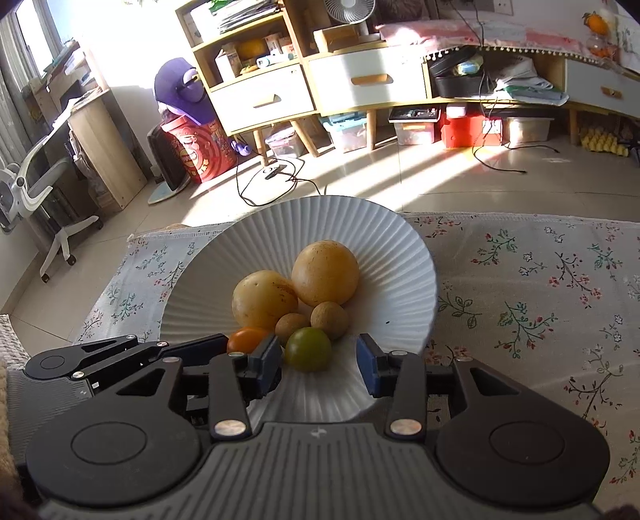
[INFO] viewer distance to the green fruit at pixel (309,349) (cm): 17.0
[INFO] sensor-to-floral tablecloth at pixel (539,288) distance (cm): 18.5
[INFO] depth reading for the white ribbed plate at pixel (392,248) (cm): 21.4
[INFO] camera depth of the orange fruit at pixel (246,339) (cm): 17.9
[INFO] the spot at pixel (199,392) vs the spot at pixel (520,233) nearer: spot at pixel (199,392)
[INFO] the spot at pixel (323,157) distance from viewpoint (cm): 109.6
